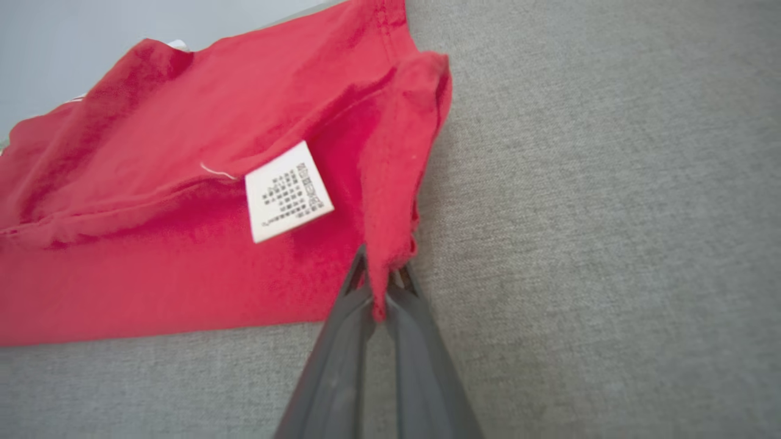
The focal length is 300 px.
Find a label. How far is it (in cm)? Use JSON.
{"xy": [287, 189], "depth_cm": 10.2}
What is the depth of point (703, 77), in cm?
11.6
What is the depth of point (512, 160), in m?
0.118
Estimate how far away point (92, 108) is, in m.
0.213
